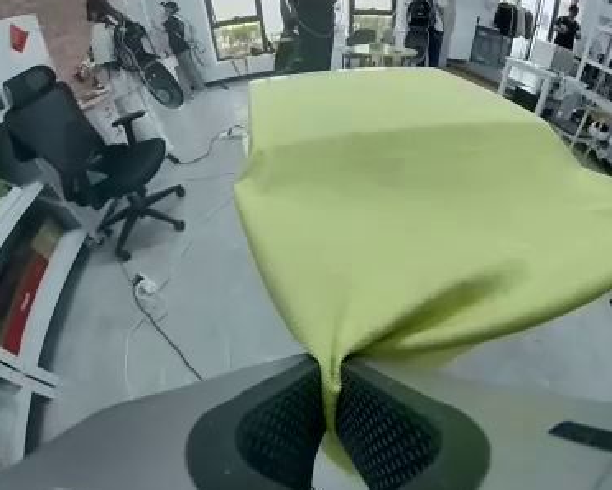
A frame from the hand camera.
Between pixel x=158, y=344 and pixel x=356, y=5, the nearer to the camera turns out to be pixel x=158, y=344.
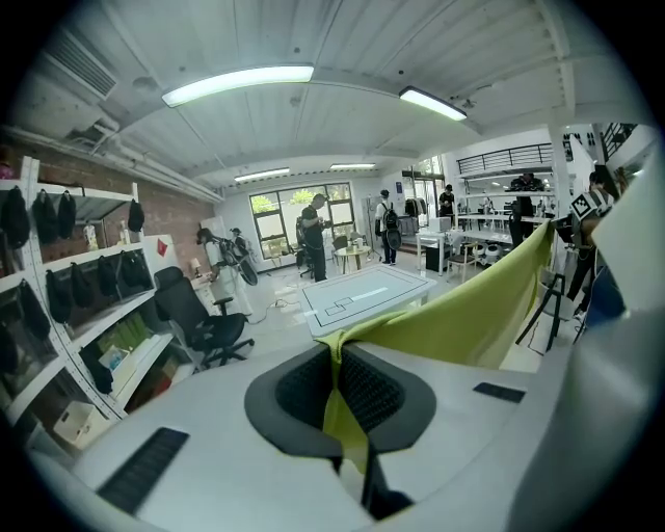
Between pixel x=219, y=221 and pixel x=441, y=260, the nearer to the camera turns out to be pixel x=441, y=260.
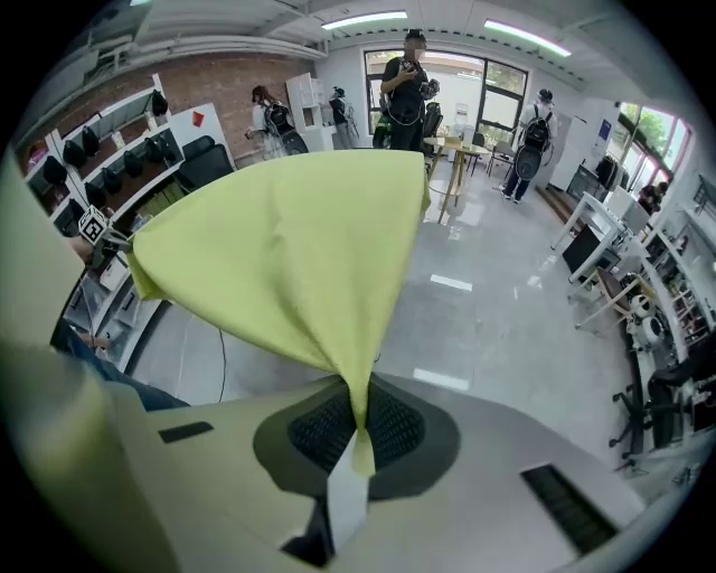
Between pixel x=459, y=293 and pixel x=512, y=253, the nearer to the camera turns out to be pixel x=459, y=293.
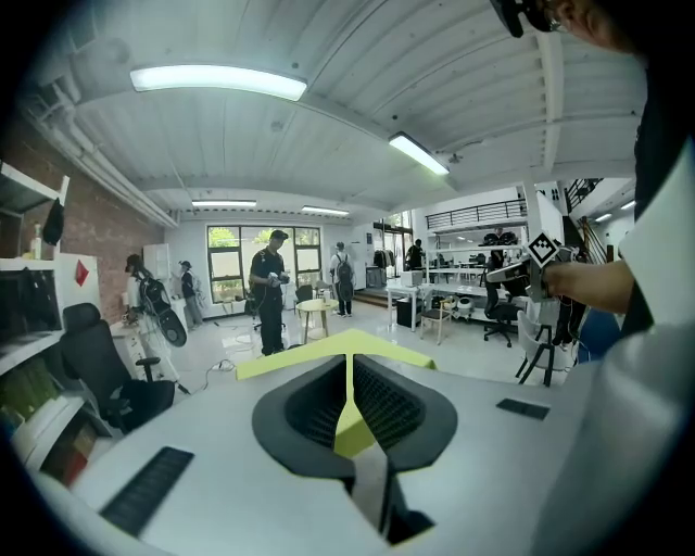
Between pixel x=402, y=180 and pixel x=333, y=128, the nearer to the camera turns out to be pixel x=333, y=128.
